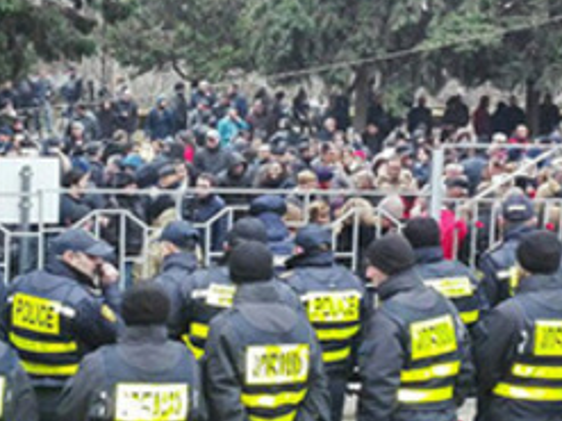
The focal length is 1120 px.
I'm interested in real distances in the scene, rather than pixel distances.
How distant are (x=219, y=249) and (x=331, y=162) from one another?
14.4ft

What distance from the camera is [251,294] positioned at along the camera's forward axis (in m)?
5.75

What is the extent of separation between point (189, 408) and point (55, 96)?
73.9 feet

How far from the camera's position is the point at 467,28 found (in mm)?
26650

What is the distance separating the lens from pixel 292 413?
572 centimetres

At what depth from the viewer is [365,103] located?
93.6 ft

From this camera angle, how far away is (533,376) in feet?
20.5

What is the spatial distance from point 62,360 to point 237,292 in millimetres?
1087

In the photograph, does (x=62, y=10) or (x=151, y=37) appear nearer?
(x=62, y=10)

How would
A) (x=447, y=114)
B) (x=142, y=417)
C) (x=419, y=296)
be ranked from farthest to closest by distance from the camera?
(x=447, y=114) > (x=419, y=296) > (x=142, y=417)

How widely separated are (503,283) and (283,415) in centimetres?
237

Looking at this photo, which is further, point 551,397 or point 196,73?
point 196,73

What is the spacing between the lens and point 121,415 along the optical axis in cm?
509

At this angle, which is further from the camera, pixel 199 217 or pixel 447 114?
pixel 447 114

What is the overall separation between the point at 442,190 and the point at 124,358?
502 cm

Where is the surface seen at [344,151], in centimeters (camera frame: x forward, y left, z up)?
(1829, -103, 97)

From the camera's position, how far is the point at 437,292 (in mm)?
6282

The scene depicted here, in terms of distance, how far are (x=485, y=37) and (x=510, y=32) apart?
2.61 ft

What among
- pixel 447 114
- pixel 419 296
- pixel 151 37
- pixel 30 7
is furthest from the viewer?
pixel 151 37

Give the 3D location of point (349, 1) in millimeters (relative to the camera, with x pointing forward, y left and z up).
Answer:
(28728, -1747, 5389)

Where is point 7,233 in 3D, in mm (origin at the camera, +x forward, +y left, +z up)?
(9754, 2415, -202)

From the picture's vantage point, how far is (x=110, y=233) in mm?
11008

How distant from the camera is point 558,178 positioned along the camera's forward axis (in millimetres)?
11794
